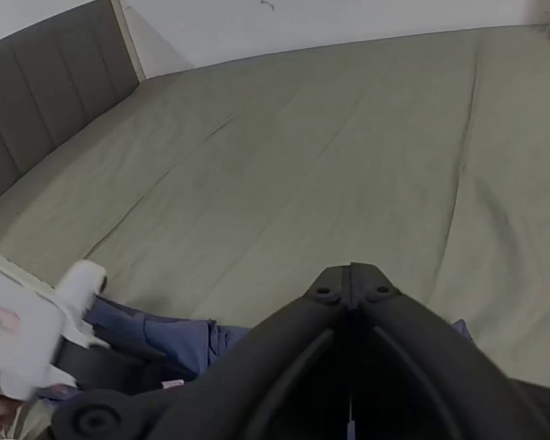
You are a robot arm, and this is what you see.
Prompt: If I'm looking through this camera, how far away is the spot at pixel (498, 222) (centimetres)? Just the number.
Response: 36.3

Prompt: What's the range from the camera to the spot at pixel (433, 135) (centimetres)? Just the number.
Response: 52.3

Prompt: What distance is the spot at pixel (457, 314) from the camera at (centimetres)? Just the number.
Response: 31.0

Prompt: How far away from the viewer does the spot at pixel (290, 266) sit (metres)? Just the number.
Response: 0.422

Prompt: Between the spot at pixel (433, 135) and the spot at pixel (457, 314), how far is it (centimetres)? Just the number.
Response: 31.6

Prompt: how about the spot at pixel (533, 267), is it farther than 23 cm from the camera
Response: Yes.

